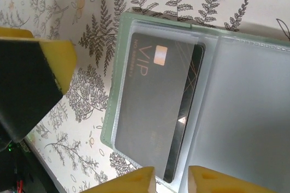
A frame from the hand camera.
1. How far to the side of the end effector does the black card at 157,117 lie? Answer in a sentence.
The lateral offset of the black card at 157,117 from the gripper fingertips is 0.8 cm left.
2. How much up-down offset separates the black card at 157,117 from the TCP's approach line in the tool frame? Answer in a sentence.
Viewed through the wrist-mounted camera, the black card at 157,117 is displaced vertically from the gripper's boresight by 0.1 cm up.
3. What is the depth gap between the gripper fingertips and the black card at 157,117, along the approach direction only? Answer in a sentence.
Counting only the direction the gripper points, the black card at 157,117 is ahead of the jaw tips by 4.8 cm.
